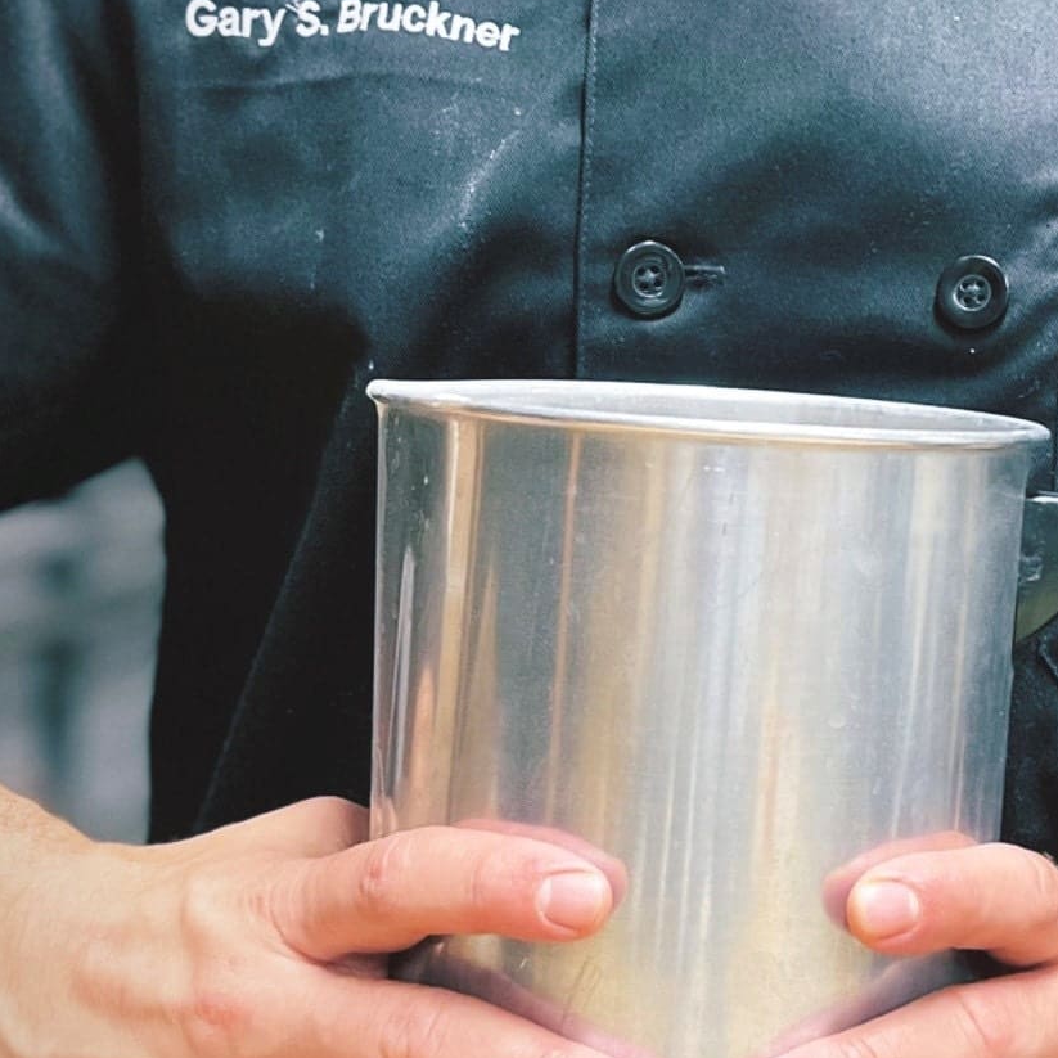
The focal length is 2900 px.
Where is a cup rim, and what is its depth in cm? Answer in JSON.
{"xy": [710, 410], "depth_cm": 61.8}
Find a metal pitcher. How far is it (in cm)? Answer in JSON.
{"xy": [733, 774], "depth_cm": 55.4}
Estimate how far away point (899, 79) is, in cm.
70.9
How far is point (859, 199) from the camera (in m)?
0.711
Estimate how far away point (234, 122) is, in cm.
73.8
